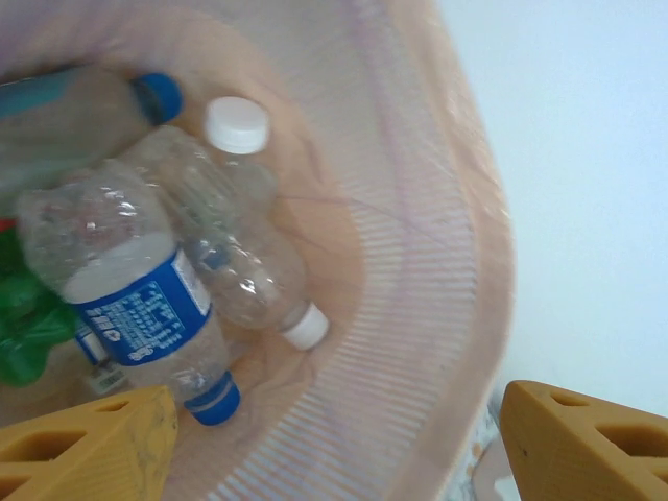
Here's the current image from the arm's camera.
Operator: I want the one farther from the camera, the point at (365, 451) or the point at (307, 135). Return JSON.
Robot: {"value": "point at (307, 135)"}
Operator: Estimate the distance between the camera and the bin at (418, 261). Measure in centimetres. Return JSON.
Robot: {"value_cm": 27.1}
Operator: Checking: how far is the point at (294, 159) from my camera right now? Measure in centimetres. Return JSON.
Robot: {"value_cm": 28.8}
